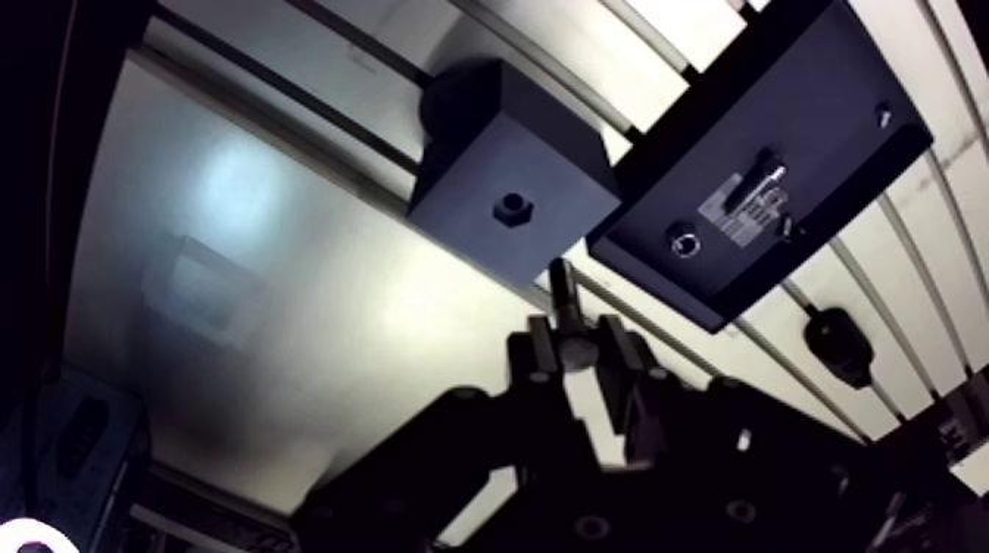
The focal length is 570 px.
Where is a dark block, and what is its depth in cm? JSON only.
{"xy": [486, 153], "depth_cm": 24.7}
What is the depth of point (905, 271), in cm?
36.0
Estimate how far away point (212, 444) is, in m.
0.544
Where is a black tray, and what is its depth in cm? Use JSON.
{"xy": [824, 90], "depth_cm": 27.0}
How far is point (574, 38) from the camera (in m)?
0.274
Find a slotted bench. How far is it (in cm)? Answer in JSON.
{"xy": [327, 78], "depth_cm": 29.5}
